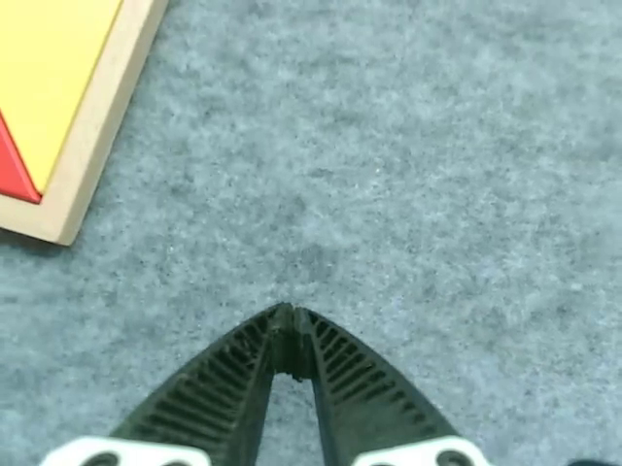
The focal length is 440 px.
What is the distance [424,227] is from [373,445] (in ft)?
0.258

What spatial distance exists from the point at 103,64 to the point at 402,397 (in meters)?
0.132

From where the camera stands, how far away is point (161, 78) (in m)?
0.148

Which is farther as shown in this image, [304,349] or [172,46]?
[172,46]

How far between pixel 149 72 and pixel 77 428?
4.51 inches

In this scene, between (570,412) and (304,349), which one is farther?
(570,412)

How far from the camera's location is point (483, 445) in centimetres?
13.1

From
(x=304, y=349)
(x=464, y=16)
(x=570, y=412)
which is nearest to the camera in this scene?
(x=304, y=349)

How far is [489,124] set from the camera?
0.147 metres

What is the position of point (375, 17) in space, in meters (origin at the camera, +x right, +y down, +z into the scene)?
(0.019, -0.075, 0.153)

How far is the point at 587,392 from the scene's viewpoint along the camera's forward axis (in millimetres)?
134

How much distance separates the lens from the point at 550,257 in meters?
0.140

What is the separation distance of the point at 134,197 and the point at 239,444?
0.091 meters

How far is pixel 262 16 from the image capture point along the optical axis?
15.3 centimetres

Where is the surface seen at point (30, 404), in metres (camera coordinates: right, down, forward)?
(-0.087, 0.051, 0.130)

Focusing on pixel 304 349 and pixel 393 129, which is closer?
pixel 304 349

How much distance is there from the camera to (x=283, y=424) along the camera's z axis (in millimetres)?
131

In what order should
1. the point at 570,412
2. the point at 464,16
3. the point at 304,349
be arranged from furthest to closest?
the point at 464,16, the point at 570,412, the point at 304,349

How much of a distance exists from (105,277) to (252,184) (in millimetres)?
54

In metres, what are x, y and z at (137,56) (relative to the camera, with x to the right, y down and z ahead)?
(-0.059, -0.057, 0.142)

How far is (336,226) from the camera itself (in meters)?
0.141

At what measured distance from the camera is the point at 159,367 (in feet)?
0.436

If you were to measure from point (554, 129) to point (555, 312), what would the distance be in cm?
6.0
